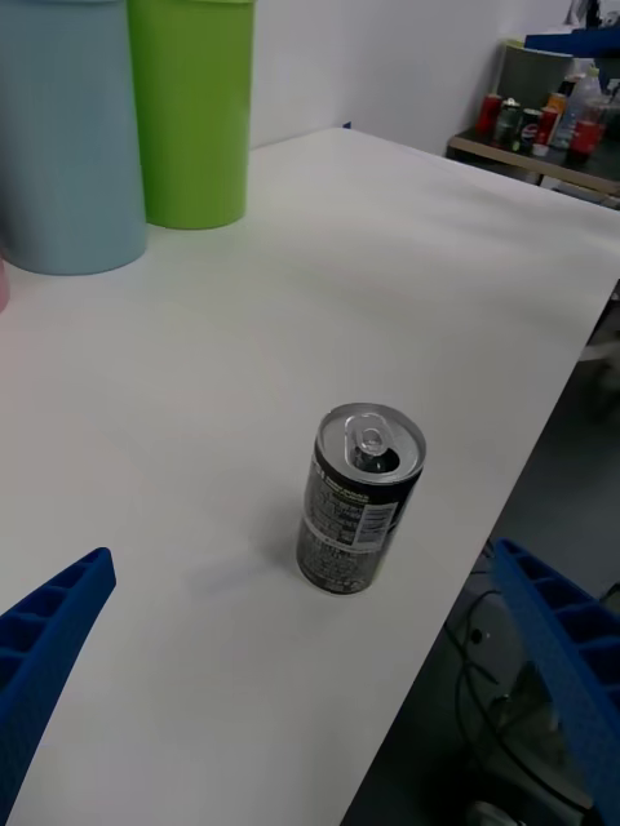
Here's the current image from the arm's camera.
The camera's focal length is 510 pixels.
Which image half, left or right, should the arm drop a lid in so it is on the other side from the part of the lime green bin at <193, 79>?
right
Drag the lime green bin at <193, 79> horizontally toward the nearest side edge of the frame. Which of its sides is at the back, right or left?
right
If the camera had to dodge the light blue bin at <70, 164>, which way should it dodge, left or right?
right
